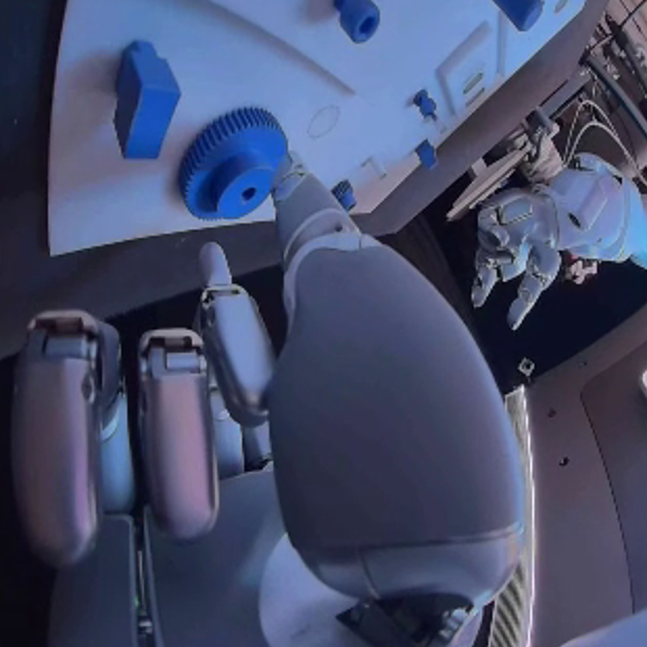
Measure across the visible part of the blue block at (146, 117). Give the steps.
Physical size ≈ 3.1 cm
Edges: (144, 160), (150, 45)
Size in pixels = √((150 − 144)² + (160 − 45)²) = 115 px
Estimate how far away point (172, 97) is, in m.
0.067
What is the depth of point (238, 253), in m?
0.281
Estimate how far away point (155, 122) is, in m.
0.070
